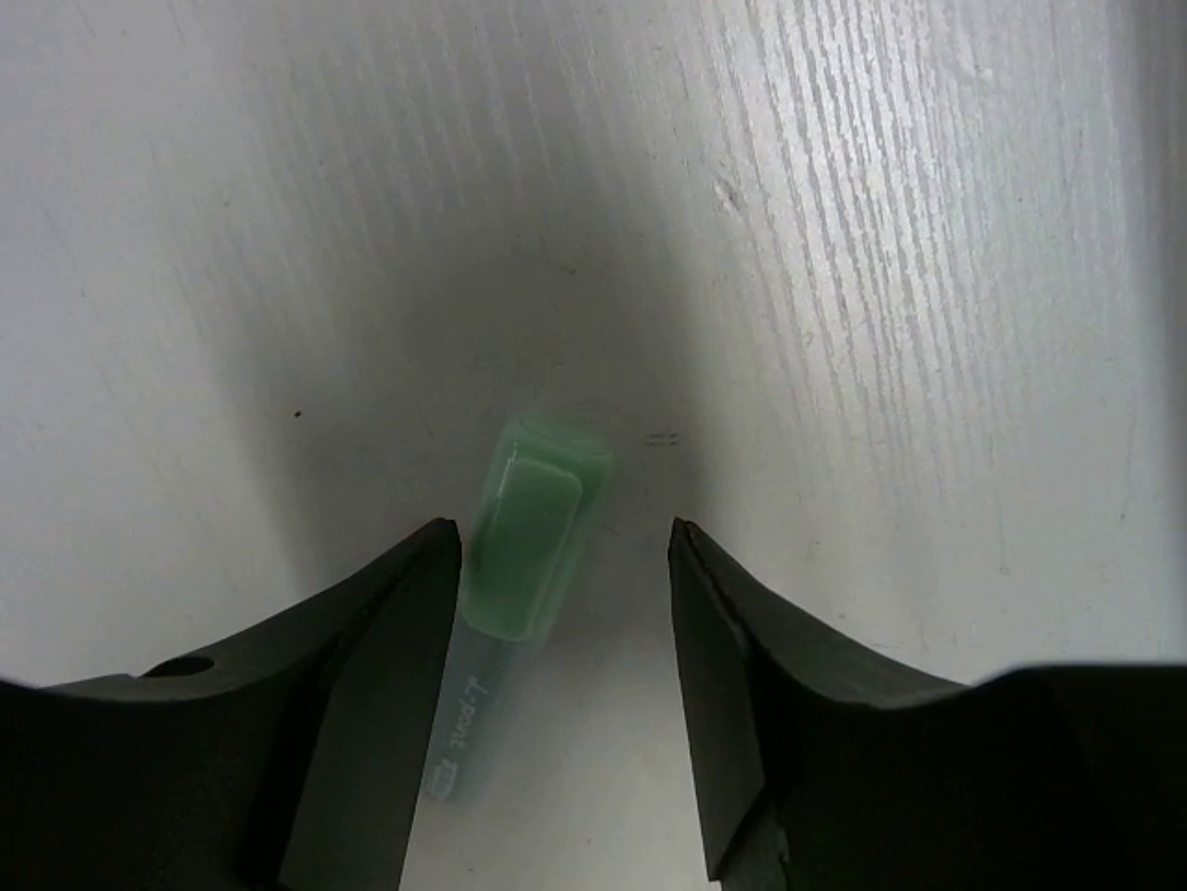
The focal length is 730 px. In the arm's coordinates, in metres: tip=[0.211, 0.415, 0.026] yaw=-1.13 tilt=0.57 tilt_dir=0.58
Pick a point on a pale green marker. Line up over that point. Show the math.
Pale green marker: at (549, 472)
Spot straight below the gripper: (563, 537)
Error right in the image ≈ -0.002 m
Error up in the image ≈ 0.015 m
Image right, in the arm's axes = (cos(yaw), sin(yaw)) = (cos(-1.13), sin(-1.13)) = (0.427, -0.904)
Image up, in the arm's axes = (-sin(yaw), cos(yaw)) = (0.904, 0.427)
Move = error right × image right + error up × image up = -0.002 × (0.427, -0.904) + 0.015 × (0.904, 0.427) = (0.013, 0.008) m
New position = tip + move = (0.211, 0.415) + (0.013, 0.008) = (0.224, 0.423) m
Length of the move = √(0.013² + 0.008²) = 0.015 m
Lined up before moving (within 0.02 m)? 0.015 < 0.02, so yes
